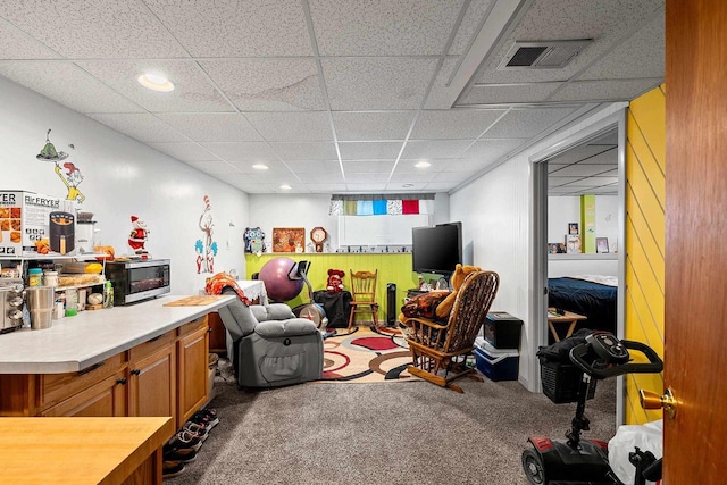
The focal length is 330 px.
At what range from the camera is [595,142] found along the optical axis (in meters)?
3.13

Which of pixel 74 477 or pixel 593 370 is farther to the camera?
pixel 593 370

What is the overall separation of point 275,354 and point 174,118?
215 cm

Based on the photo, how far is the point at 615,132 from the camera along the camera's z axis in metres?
2.55

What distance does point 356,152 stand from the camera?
3.43 m

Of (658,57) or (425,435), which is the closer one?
(658,57)

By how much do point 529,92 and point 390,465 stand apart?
2364 millimetres

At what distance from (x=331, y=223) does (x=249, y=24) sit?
4.72m

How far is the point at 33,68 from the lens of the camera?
176 centimetres

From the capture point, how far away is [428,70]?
1821mm

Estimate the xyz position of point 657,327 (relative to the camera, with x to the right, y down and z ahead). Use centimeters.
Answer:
(167, 49, 187)

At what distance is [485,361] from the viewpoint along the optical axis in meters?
3.41

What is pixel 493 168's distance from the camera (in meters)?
3.99

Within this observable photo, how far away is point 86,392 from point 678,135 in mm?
2299

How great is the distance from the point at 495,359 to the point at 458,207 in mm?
2804

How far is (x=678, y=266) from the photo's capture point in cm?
76

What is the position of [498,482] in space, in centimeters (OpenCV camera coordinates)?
(77, 137, 188)

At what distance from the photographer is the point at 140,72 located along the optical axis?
182 centimetres

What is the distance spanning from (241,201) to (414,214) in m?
3.06

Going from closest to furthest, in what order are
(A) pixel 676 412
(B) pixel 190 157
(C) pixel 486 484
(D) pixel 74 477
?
(D) pixel 74 477 → (A) pixel 676 412 → (C) pixel 486 484 → (B) pixel 190 157

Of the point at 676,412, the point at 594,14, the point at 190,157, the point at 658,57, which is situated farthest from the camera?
the point at 190,157

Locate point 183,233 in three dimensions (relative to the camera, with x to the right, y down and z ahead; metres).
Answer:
(-2.06, -0.10, 3.76)

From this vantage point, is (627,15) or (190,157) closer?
(627,15)
